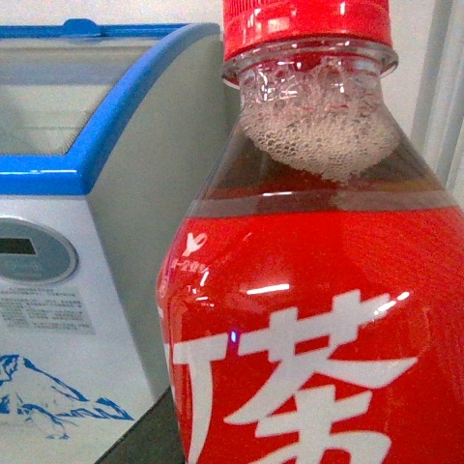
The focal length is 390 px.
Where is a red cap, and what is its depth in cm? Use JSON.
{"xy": [253, 23], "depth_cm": 7.1}
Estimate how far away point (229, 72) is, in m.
0.080
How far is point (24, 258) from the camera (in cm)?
35.7
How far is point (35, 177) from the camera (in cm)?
31.2
